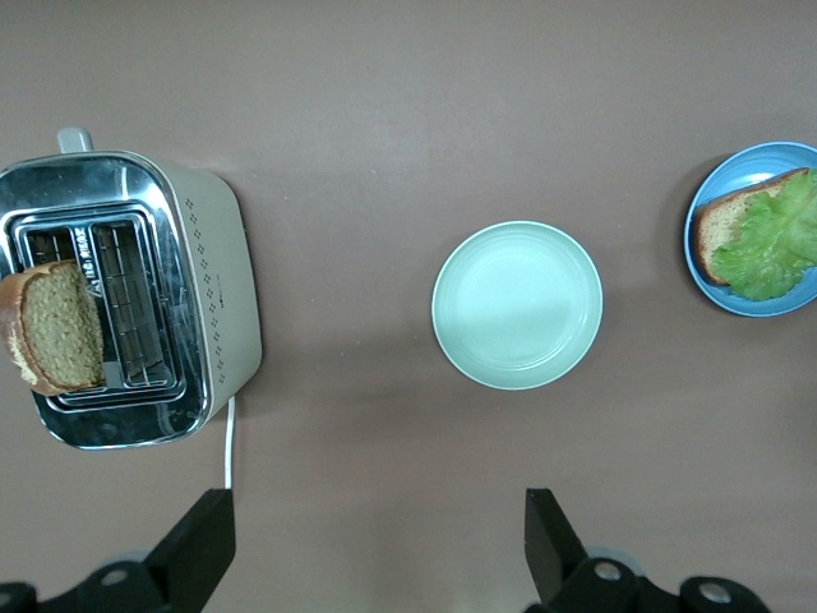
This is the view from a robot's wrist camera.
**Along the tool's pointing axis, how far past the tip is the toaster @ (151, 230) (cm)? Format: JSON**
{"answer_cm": 24.1}

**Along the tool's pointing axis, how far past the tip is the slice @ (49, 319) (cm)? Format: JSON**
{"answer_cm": 22.3}

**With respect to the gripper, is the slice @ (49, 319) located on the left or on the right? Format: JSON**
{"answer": "left"}

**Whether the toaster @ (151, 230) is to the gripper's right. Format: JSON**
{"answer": false}

